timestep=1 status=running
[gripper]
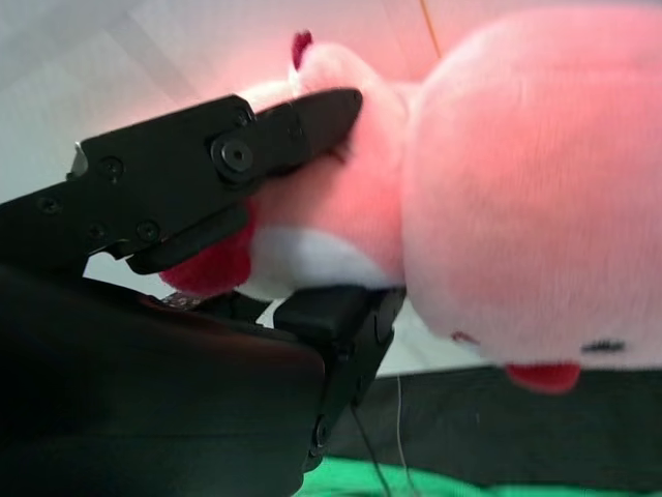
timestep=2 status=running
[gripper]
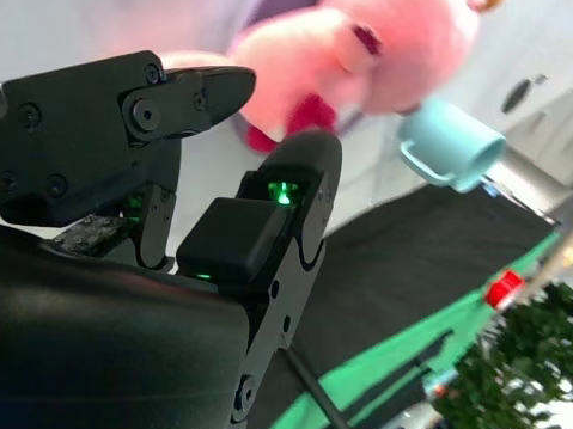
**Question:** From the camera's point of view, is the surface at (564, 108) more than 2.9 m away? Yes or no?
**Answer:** No.

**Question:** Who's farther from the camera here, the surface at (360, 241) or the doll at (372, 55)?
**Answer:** When the surface at (360, 241) and the doll at (372, 55) are compared by camera distance, the farther is the surface at (360, 241).

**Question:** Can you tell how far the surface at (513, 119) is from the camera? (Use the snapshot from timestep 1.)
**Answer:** The surface at (513, 119) sits 0.081 m from the camera.

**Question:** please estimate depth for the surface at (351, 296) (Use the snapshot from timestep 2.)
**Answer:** The surface at (351, 296) sits 0.992 m from the camera.

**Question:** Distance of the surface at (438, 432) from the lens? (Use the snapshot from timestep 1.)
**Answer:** The camera is separated from the surface at (438, 432) by 0.700 m.

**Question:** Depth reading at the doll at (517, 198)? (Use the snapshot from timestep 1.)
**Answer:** Relative to the camera, the doll at (517, 198) sits at a depth of 0.081 m.

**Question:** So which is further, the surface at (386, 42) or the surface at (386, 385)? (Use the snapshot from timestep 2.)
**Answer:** Checking the surface at (386, 42) against the surface at (386, 385), the farther from the camera turns out to be the surface at (386, 385).

